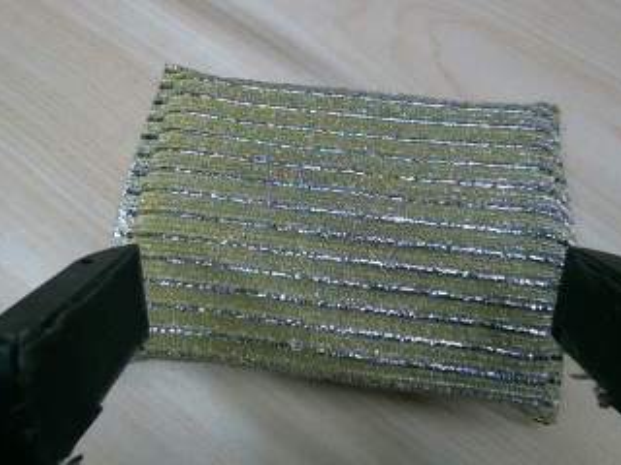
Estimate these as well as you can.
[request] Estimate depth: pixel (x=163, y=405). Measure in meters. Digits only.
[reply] 0.124
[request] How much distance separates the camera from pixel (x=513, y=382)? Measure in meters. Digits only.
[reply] 0.115
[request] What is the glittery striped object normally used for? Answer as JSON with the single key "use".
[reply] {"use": "scrubbing dishes"}
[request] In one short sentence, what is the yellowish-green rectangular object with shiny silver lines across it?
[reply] It is a scrub sponge.
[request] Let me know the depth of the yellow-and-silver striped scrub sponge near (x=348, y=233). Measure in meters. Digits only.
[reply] 0.127
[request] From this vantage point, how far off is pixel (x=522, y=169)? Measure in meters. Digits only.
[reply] 0.132
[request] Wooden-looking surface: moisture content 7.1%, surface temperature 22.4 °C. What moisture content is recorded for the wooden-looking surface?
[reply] 7.1% moisture content
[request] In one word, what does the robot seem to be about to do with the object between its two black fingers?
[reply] Grasping
